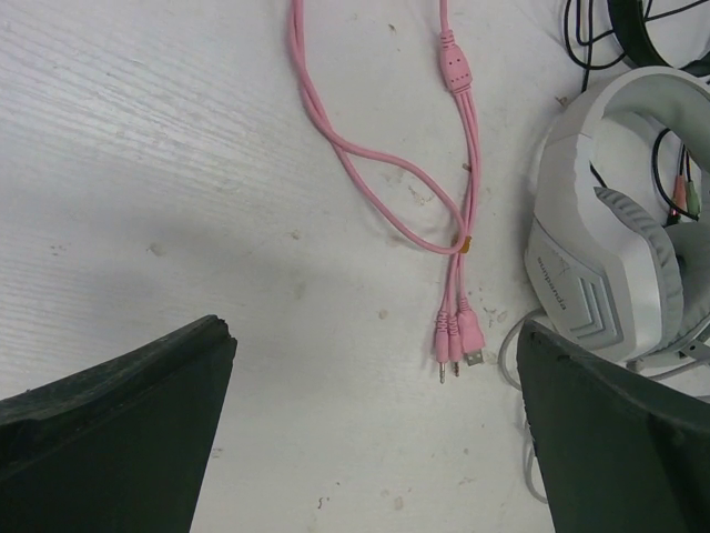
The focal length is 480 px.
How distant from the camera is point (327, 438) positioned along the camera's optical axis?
0.31 m

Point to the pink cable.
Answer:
(458, 72)

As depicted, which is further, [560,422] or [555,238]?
[555,238]

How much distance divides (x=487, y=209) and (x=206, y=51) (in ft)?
0.64

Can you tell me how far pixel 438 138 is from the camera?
11.72 inches

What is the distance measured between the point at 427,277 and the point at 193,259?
0.14 m

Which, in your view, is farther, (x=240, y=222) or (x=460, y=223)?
(x=460, y=223)

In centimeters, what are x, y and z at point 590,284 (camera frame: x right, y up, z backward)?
(14.1, -1.1, -27.6)

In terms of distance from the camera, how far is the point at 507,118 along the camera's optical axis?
31.6 cm

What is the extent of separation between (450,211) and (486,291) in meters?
0.07

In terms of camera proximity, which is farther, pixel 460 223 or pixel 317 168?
pixel 460 223

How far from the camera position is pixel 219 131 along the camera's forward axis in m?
0.25

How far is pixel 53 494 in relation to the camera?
0.245ft

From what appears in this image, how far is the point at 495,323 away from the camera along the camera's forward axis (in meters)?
0.35

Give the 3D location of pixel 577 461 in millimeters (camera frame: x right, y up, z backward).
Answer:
(46, -40, -95)

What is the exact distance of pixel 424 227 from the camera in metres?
0.31

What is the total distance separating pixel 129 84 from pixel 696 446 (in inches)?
9.75

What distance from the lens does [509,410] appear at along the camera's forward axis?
0.37 meters
